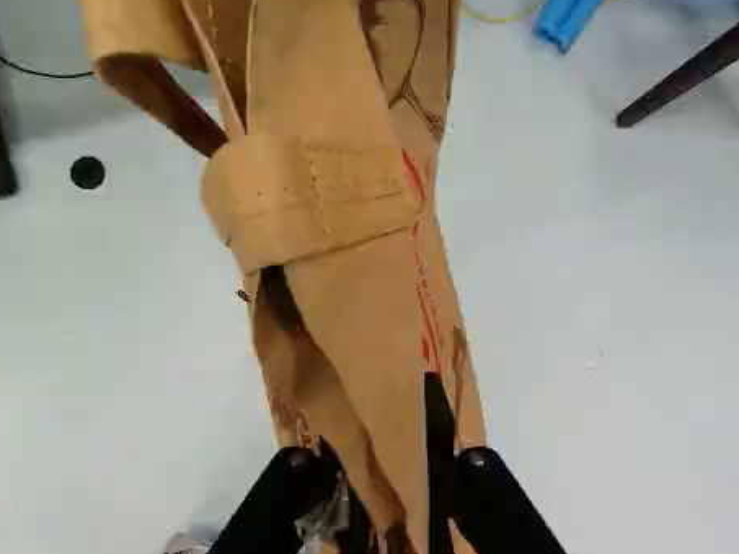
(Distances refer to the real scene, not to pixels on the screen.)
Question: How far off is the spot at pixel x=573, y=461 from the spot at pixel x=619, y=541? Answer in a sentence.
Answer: The vector from the spot at pixel x=619, y=541 to the spot at pixel x=573, y=461 has a length of 225 mm.

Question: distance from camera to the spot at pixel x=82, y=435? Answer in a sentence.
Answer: Relative to the camera, the spot at pixel x=82, y=435 sits at a depth of 848 mm.

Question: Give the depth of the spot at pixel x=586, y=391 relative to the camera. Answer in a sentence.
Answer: From the viewpoint of this photo, the spot at pixel x=586, y=391 is 900 mm away.

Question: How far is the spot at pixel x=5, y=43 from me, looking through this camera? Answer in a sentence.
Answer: The range from the camera to the spot at pixel x=5, y=43 is 932 mm.

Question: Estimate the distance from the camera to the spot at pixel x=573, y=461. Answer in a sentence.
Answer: The spot at pixel x=573, y=461 appears at a camera distance of 882 mm.

